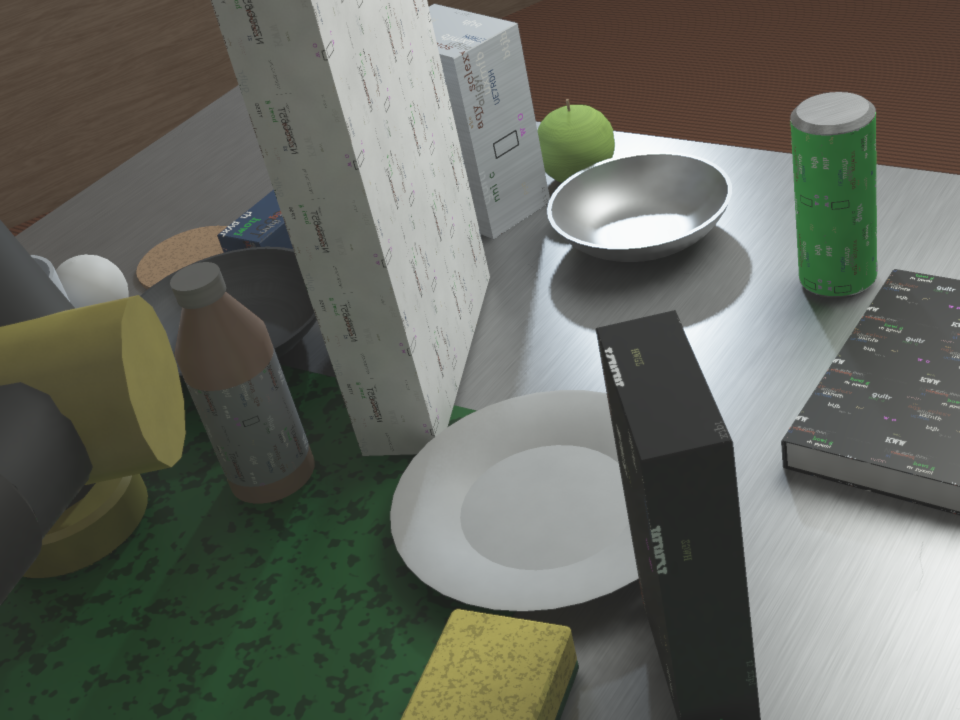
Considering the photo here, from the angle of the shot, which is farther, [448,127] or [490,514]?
[448,127]

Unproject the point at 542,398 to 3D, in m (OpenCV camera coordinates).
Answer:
(0.041, 0.025, 0.819)

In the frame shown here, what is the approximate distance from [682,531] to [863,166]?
14.96 inches

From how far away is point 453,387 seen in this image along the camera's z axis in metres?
0.857

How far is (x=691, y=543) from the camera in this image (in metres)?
0.532

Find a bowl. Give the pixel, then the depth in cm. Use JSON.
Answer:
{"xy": [640, 205], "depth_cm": 101.2}

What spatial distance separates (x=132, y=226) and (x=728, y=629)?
2.561ft

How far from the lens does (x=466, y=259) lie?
2.979 ft

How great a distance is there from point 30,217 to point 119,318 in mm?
2934

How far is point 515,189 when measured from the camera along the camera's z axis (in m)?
1.020

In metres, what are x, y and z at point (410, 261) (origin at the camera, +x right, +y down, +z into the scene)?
(-0.043, -0.061, 0.777)

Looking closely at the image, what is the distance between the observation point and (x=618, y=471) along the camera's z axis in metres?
0.766

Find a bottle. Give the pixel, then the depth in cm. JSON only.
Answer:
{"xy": [239, 389], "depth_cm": 76.0}

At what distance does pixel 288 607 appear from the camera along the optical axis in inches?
28.94

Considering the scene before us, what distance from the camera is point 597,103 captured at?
124.69 inches

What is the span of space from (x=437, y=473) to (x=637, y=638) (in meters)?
0.177

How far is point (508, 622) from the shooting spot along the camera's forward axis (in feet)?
2.137

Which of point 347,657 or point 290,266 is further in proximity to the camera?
point 290,266

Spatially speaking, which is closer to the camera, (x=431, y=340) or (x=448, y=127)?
(x=431, y=340)
